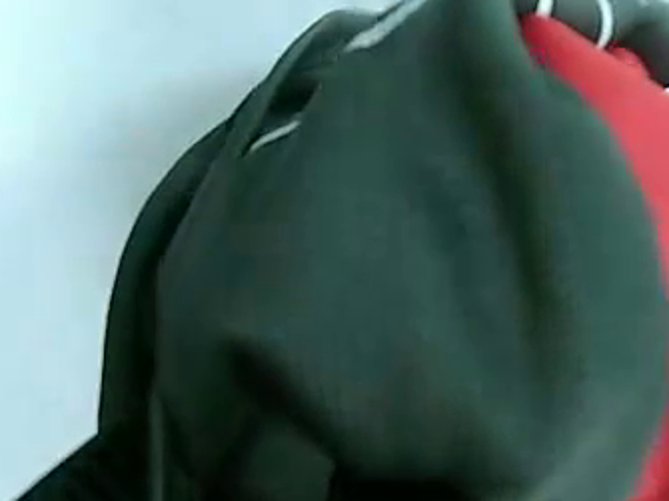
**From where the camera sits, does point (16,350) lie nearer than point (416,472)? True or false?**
false

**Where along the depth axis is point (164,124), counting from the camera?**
roughly 11.7 inches

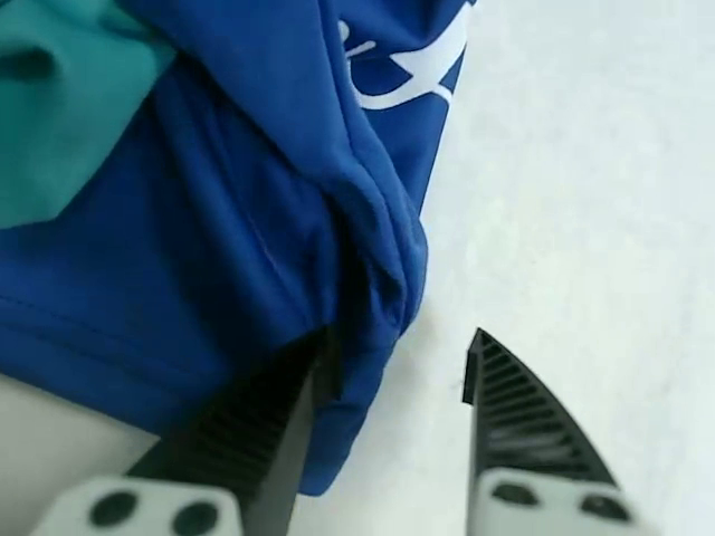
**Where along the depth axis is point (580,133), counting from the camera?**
roughly 5.9 inches

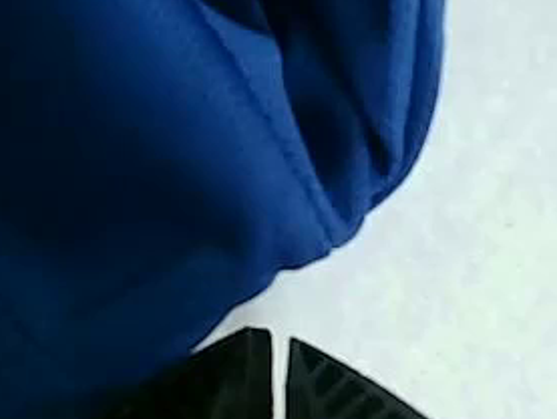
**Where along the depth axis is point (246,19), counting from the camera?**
roughly 4.6 inches

